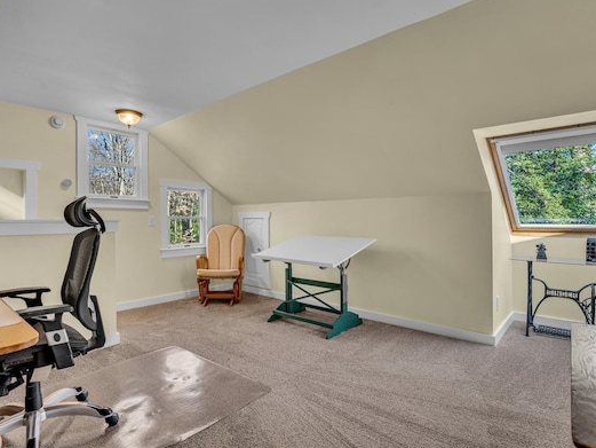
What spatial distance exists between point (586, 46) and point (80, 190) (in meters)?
4.50

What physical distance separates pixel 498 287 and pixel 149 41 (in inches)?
139

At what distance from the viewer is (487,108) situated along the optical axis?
8.28 feet

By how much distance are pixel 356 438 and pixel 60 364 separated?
4.86 feet

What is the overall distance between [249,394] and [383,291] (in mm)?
2069

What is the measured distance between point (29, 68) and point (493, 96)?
134 inches

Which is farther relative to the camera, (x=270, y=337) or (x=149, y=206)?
(x=149, y=206)

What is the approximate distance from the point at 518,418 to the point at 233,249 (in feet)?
12.2

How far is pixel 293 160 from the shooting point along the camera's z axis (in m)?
3.94

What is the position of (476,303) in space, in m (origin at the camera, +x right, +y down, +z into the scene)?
(1.63, 0.72, 3.31)

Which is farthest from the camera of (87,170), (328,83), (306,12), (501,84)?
(87,170)

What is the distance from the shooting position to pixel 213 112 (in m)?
3.70

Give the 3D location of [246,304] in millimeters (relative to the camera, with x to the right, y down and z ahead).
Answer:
(-684, 1053, 4649)

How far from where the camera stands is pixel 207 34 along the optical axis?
86.6 inches

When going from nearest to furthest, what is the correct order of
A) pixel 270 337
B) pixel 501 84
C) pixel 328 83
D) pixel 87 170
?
pixel 501 84, pixel 328 83, pixel 270 337, pixel 87 170

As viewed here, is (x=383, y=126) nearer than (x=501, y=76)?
No

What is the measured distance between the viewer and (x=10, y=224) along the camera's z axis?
8.45 feet

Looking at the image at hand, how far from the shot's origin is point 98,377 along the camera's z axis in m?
2.51

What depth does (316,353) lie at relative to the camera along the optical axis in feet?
9.82

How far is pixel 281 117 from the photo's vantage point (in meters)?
3.37

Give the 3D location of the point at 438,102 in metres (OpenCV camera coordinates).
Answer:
(1.03, -0.89, 2.63)

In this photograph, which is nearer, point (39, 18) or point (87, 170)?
point (39, 18)

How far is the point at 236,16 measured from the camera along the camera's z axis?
6.56 ft
